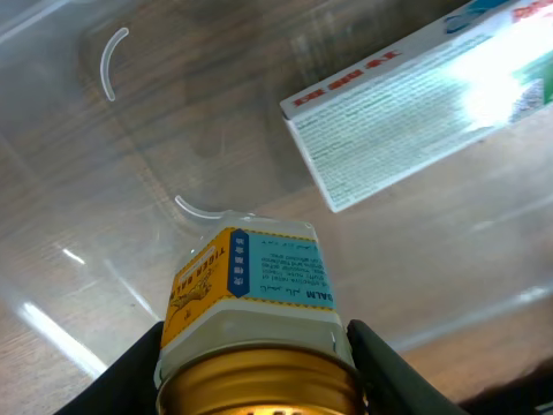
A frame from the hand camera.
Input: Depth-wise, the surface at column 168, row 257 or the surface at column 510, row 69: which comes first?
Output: the surface at column 510, row 69
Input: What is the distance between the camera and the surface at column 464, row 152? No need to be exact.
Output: around 203 mm
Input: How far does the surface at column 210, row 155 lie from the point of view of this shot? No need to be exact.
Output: around 184 mm
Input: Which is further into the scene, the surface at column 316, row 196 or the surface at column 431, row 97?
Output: the surface at column 316, row 196
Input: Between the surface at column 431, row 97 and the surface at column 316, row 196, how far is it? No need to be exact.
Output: around 76 mm
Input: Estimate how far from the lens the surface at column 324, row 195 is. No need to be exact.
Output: around 170 mm
